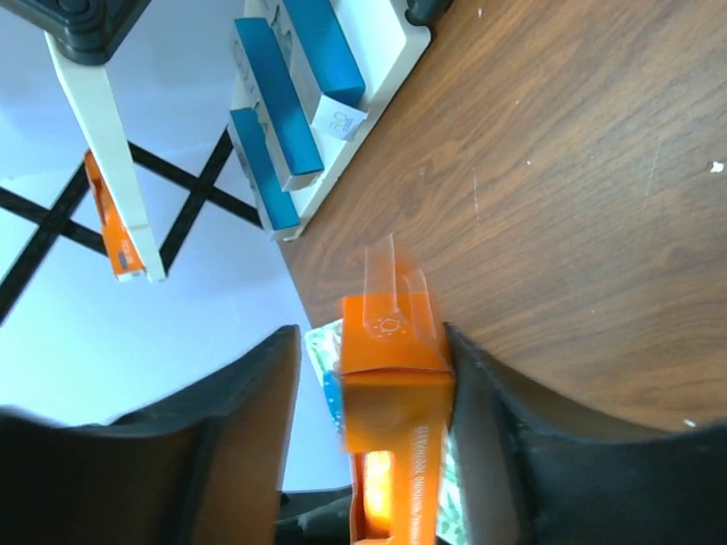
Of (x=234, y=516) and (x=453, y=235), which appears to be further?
(x=453, y=235)

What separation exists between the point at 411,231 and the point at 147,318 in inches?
22.86

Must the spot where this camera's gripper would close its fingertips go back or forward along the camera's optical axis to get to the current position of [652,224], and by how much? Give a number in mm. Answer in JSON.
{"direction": "forward", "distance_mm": 76}

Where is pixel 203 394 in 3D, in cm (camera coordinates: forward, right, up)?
(8.7, -3.3, -2.2)

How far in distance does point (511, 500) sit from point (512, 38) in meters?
0.268

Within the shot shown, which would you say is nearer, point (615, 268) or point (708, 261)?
point (708, 261)

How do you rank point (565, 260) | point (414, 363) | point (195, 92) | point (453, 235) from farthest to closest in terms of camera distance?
point (195, 92) → point (453, 235) → point (565, 260) → point (414, 363)

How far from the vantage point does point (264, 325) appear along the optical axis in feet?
2.816

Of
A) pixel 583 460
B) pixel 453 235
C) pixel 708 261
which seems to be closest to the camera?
pixel 583 460

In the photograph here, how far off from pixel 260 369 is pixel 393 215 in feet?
1.187

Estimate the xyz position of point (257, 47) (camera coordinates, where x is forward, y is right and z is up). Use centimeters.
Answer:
(48.1, -12.5, 25.3)

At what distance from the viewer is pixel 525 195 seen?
29.2 cm

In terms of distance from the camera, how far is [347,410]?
12.9 cm

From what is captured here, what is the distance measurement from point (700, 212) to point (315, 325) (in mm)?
683

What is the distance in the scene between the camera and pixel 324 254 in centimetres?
65.9

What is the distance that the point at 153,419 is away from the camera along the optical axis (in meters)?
0.070

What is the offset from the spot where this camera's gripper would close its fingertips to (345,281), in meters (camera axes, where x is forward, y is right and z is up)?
(0.470, -0.035, 0.016)

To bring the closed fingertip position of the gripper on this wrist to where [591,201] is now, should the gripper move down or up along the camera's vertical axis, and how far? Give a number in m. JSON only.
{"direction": "up", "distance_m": 0.062}

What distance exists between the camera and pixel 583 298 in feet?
0.913

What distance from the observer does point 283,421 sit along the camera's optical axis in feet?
0.384

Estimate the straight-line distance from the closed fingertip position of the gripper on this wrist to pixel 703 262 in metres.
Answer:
0.172

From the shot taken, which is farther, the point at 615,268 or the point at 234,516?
the point at 615,268

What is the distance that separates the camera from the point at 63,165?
79.2 cm

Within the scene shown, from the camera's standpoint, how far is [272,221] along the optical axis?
0.600 metres

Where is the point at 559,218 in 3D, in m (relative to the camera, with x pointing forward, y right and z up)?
(0.274, 0.115, 0.038)

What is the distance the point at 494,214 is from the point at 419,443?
0.224 metres

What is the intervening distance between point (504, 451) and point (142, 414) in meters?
0.060
